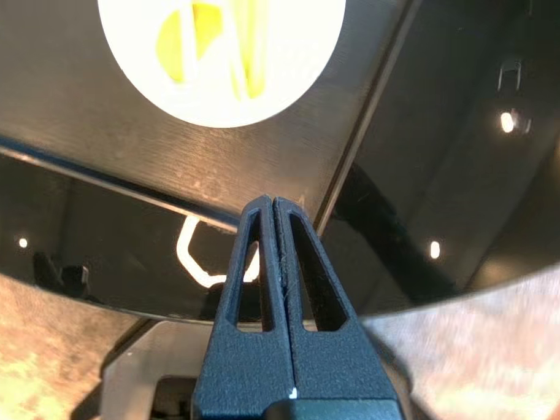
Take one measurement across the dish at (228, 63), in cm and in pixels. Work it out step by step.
Real size ≈ 10.6 cm
Endpoints: (118, 63), (326, 63)
Apparent size = 326 − 118 = 208 px
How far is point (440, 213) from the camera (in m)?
0.264
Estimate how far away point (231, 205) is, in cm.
27.0
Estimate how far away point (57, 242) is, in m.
0.296
